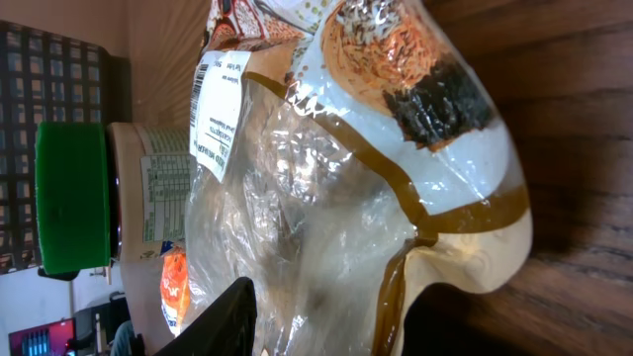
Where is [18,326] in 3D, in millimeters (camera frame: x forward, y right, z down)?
(2402, -2223, 1132)

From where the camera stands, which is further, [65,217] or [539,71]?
[65,217]

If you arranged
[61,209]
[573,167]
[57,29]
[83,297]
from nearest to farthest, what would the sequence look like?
[573,167] < [61,209] < [57,29] < [83,297]

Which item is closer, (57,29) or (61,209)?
(61,209)

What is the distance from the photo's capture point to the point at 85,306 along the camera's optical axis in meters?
2.584

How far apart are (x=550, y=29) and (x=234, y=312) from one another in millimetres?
85

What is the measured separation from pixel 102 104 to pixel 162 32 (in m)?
0.306

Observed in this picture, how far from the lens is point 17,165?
1.484 ft

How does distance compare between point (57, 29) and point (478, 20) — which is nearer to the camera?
point (478, 20)

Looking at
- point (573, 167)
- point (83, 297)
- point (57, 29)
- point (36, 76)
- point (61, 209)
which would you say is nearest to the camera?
point (573, 167)

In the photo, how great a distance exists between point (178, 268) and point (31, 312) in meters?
3.246

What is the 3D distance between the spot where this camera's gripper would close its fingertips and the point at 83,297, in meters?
3.267

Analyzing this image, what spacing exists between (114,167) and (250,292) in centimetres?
10.1

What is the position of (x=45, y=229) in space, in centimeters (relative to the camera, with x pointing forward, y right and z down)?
(13.1, -11.0, 2.2)

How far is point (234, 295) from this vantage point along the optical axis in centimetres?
7.8

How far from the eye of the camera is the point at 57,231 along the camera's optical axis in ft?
0.434

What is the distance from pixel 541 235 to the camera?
60 millimetres

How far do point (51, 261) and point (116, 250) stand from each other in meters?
0.023

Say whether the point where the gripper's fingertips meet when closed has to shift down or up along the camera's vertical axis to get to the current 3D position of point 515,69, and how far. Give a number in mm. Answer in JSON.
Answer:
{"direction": "up", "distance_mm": 56}

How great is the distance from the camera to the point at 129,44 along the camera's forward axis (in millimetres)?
455

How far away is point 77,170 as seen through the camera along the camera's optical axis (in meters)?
0.138

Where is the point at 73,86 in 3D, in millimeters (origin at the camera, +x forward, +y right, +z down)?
(486, -367, -138)

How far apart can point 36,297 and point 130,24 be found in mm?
3021

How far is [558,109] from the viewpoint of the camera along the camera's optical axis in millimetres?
57

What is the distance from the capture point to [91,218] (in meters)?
0.138

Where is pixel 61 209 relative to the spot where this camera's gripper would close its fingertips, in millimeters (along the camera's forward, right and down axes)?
(38, -105, -21)

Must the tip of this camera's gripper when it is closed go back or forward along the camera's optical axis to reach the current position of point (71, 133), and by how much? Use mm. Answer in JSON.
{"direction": "forward", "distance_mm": 50}
